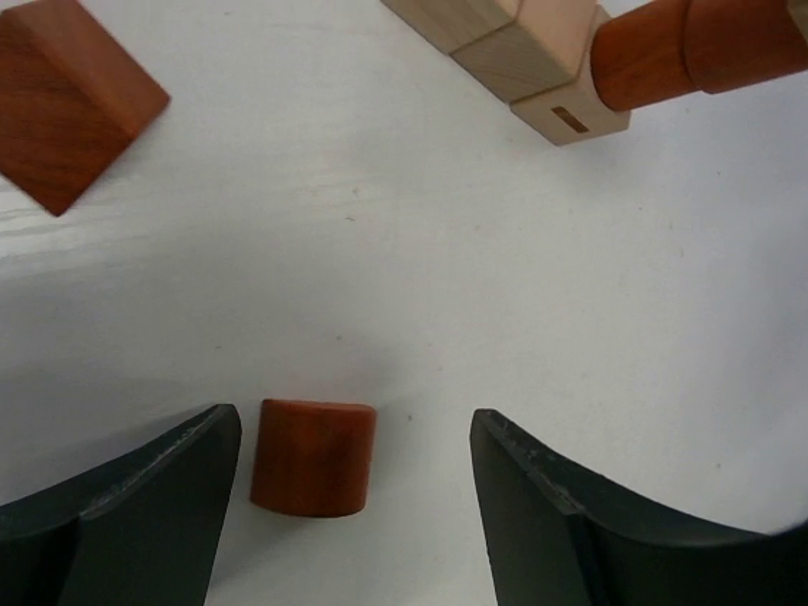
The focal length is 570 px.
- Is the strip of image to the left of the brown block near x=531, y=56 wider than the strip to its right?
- Yes.
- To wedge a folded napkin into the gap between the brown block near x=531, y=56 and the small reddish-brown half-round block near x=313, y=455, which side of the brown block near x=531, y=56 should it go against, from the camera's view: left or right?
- Left.
